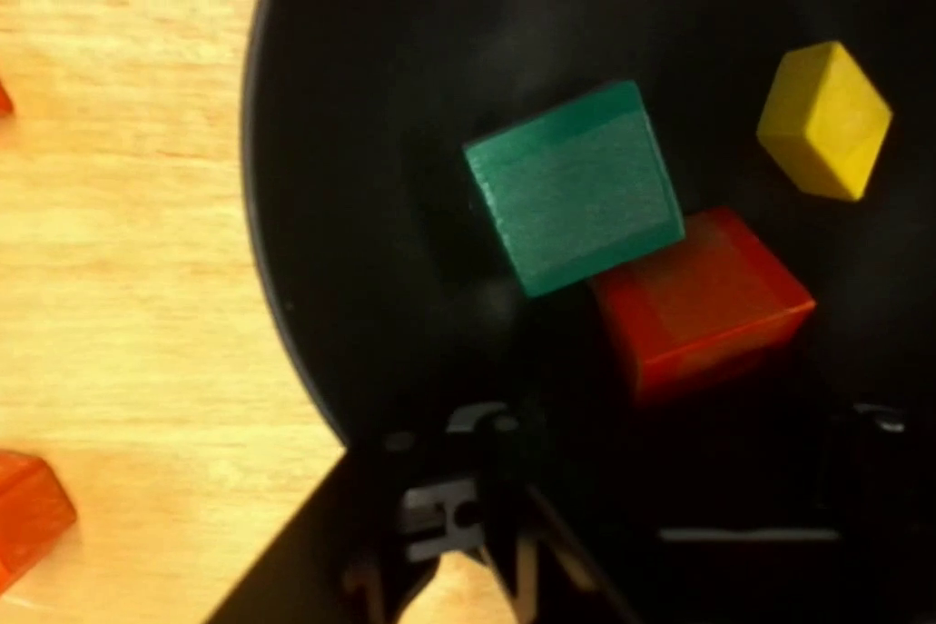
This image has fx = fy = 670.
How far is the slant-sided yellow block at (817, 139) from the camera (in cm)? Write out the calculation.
Actual size ~ 3.4 cm
Endpoints: (800, 188), (849, 54)
Size in pixels = sqrt((849 - 800)**2 + (188 - 54)**2) = 143 px
Depth = focal length * actual size / size in pixels = 670 * 3.4 / 143 = 15.9 cm
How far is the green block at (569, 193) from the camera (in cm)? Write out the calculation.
Actual size ~ 3.6 cm
Endpoints: (494, 224), (661, 156)
Size in pixels = sqrt((661 - 494)**2 + (224 - 156)**2) = 180 px
Depth = focal length * actual size / size in pixels = 670 * 3.6 / 180 = 13.4 cm
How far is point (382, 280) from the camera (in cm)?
14.5
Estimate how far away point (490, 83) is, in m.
0.16
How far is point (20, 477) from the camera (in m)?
0.18
